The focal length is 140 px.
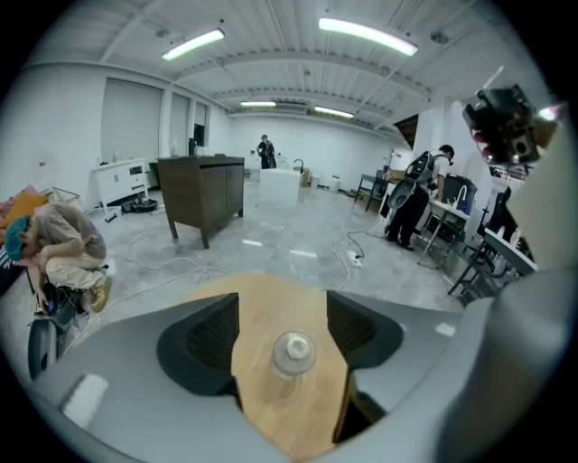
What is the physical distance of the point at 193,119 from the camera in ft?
9.756

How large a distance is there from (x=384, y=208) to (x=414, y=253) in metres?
1.107

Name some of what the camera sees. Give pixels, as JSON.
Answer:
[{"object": "table", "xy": [272, 416]}, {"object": "pale round cap", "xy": [293, 354]}]

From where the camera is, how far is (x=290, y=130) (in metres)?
4.689

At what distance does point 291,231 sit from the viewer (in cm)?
163.9

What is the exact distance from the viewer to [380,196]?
3277 mm

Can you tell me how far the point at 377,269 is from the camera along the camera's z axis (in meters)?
1.192

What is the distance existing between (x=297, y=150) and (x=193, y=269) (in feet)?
18.185

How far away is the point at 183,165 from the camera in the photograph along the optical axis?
0.785m

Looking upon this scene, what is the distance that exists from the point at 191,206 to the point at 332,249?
139.6 centimetres

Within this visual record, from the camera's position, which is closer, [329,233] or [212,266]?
[212,266]

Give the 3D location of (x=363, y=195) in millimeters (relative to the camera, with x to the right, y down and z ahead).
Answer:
(2704, -1240, 4421)

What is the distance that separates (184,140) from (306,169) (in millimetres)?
4382

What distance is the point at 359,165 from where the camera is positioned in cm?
488.9

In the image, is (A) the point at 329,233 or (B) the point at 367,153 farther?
(B) the point at 367,153

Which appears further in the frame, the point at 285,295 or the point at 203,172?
the point at 203,172

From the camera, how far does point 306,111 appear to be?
3.998 meters

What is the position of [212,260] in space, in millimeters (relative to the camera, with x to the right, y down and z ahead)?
(-606, 246, 1003)
